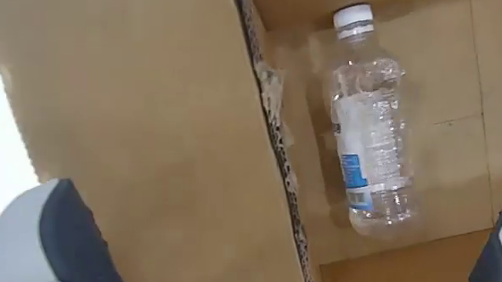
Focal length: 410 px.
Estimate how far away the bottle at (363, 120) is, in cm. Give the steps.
True size ~ 5.6 cm
Edge pixels: (333, 124), (404, 117)
Size in pixels = sqrt((404 - 333)**2 + (124 - 117)**2) = 71 px
Depth = focal length * true size / size in pixels = 410 * 5.6 / 71 = 32.3 cm
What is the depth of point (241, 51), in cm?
20.7
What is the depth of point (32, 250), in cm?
8.7
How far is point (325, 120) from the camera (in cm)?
37.3
